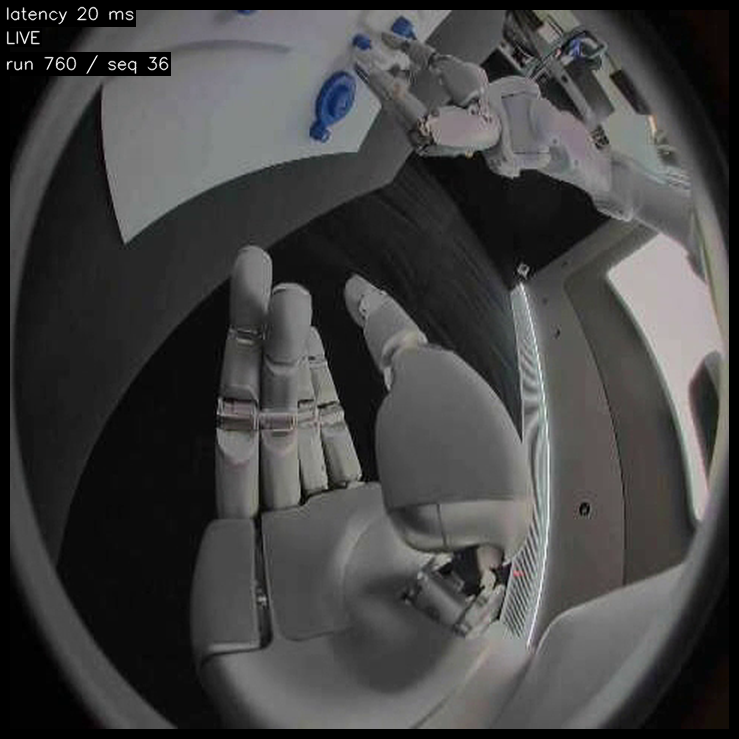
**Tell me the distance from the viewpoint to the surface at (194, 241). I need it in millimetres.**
167 mm

